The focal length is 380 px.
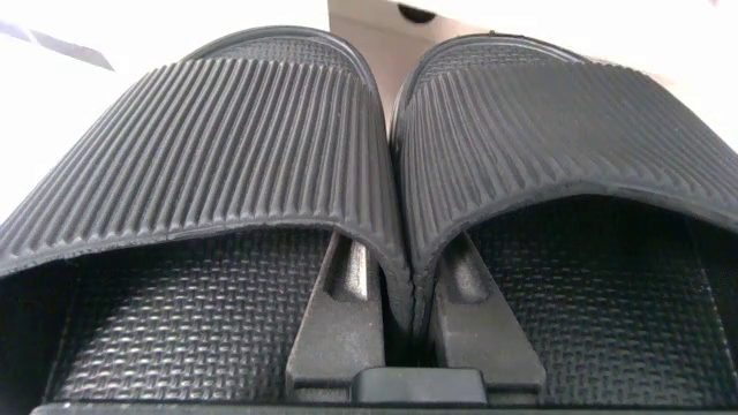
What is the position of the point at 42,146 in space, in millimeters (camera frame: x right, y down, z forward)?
(-878, -156, 1014)

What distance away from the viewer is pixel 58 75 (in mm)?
1108

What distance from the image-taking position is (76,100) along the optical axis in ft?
3.520

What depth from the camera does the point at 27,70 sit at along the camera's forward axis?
111.8cm

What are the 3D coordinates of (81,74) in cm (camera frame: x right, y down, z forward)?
(-84.4, -38.6, 110.9)

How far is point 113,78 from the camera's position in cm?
110.4

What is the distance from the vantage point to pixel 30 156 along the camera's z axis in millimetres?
1002

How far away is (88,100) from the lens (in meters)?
1.073

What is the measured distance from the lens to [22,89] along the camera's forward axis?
3.587ft

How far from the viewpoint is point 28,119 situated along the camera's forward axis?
105.0 cm

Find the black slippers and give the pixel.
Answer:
[265,150]
